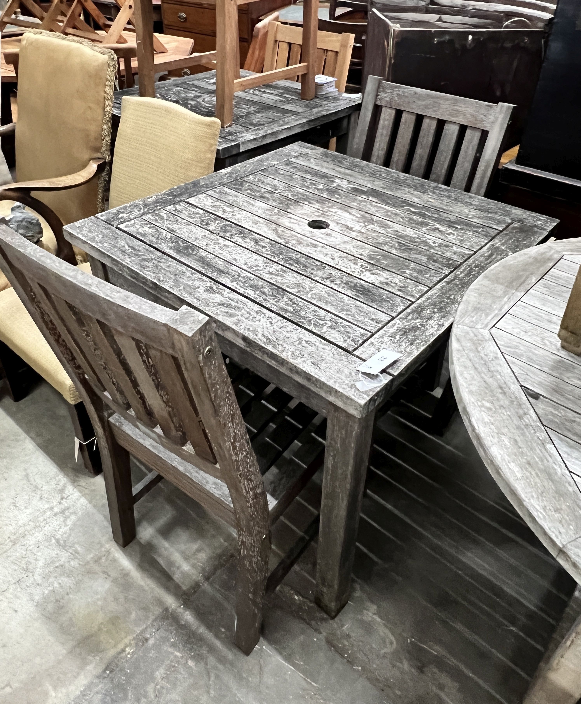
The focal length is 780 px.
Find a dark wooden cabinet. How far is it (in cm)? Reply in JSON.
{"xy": [458, 63], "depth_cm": 298.6}
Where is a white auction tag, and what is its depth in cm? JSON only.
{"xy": [379, 362], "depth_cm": 162.0}
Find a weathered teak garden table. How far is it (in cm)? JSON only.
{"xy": [316, 287], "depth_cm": 183.6}
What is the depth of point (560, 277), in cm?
180.0
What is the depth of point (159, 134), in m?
2.304
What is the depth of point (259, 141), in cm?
275.6
